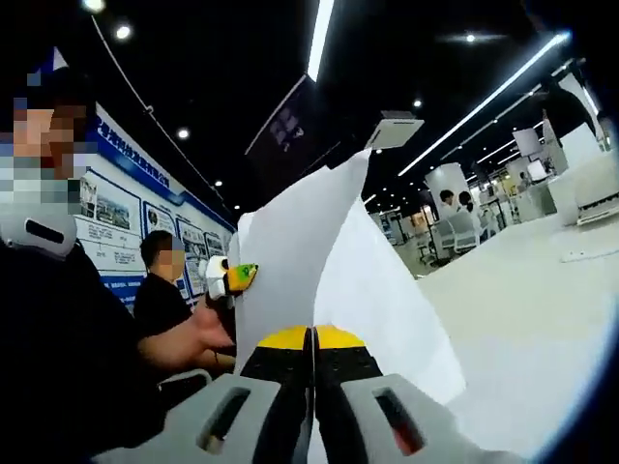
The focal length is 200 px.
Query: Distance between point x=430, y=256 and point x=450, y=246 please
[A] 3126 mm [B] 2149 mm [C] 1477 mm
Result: [C]
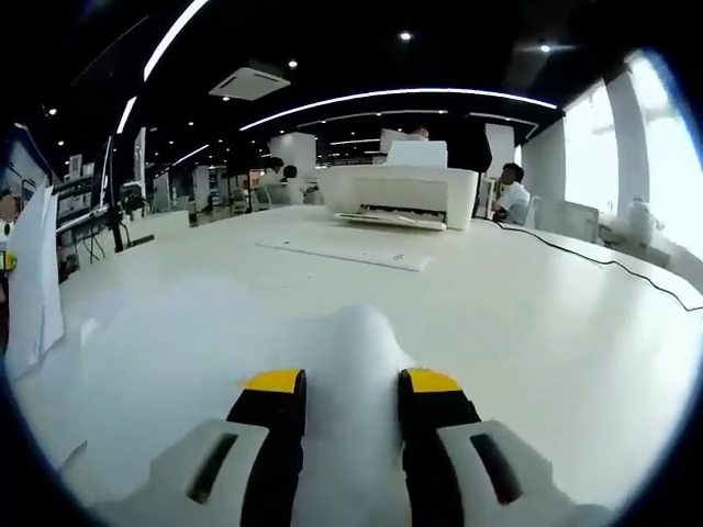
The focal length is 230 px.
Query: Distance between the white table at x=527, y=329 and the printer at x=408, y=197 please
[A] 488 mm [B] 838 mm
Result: [A]
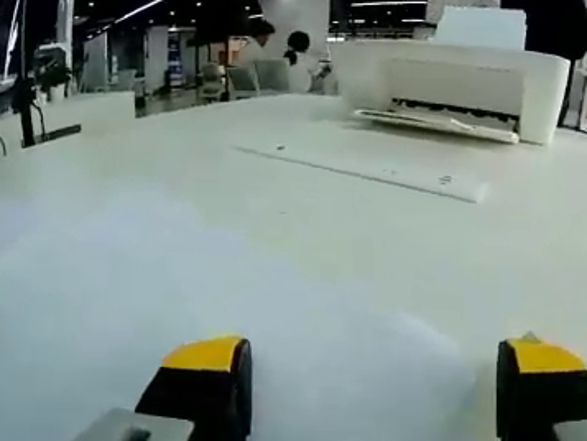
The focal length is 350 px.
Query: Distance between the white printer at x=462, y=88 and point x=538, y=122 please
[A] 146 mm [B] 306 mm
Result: [A]
